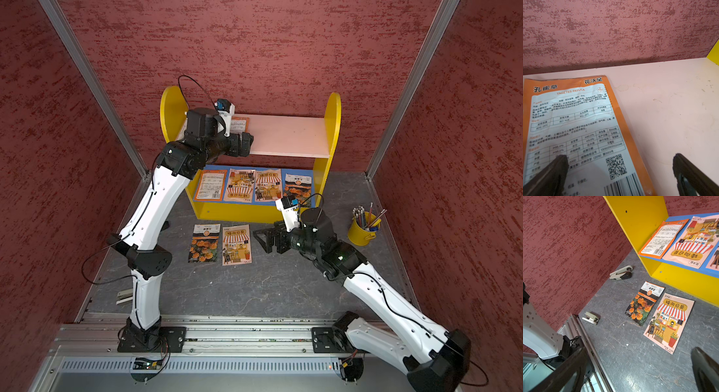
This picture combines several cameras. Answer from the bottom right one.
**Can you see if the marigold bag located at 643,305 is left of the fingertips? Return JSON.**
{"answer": false}

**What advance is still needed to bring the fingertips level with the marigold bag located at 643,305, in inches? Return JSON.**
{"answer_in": 13.0}

